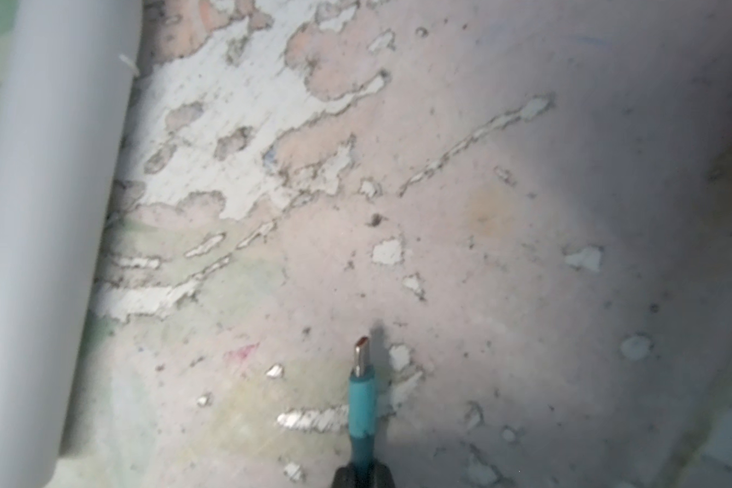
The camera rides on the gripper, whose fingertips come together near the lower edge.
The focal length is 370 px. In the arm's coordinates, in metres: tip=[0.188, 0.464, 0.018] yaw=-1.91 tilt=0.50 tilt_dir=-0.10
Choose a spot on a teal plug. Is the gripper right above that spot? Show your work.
Teal plug: at (360, 392)
Going straight down, the gripper lands at: (358, 477)
Error right in the image ≈ 0.001 m
Error up in the image ≈ 0.023 m
Image right, in the arm's axes = (cos(yaw), sin(yaw)) = (cos(-1.91), sin(-1.91)) = (-0.333, -0.943)
Image up, in the arm's axes = (-sin(yaw), cos(yaw)) = (0.943, -0.333)
Move = error right × image right + error up × image up = 0.001 × (-0.333, -0.943) + 0.023 × (0.943, -0.333) = (0.021, -0.009) m
Target = tip + move = (0.188, 0.464) + (0.021, -0.009) = (0.209, 0.455) m
Distance to move = √(0.021² + (-0.009)²) = 0.023 m
Lined up (within 0.02 m)? 0.023 ≥ 0.02, so no
